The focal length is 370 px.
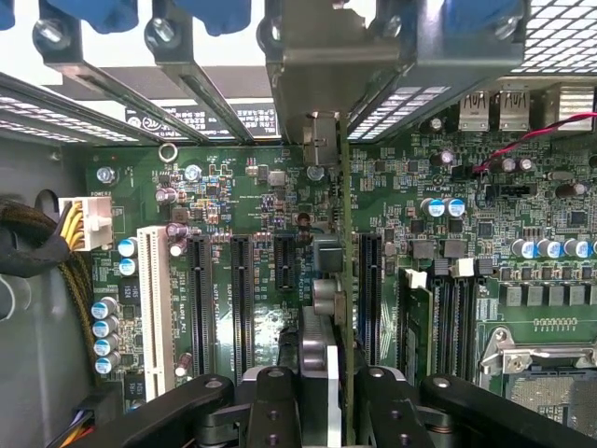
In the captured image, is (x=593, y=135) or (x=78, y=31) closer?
(x=78, y=31)

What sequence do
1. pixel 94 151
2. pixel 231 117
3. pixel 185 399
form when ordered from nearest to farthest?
pixel 185 399
pixel 231 117
pixel 94 151

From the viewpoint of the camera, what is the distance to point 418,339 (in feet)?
0.533

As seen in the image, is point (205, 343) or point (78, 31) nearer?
point (78, 31)

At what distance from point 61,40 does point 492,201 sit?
7.00 inches

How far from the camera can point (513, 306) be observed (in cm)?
18.3

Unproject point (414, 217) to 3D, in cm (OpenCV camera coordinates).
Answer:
(5.7, -0.5, 17.8)

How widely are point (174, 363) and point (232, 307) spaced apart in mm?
39

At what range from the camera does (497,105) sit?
0.160 m

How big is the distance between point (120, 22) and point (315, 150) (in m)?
0.076

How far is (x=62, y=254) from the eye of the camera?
0.445ft

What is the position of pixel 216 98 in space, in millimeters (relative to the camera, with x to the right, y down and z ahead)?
(-21, -34, 95)

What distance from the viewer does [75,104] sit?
99 mm

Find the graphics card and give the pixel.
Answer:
(344,281)

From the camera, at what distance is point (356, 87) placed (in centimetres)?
8.7

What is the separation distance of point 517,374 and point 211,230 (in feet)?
0.555

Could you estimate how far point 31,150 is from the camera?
0.485 feet

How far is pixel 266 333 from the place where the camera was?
0.599 ft
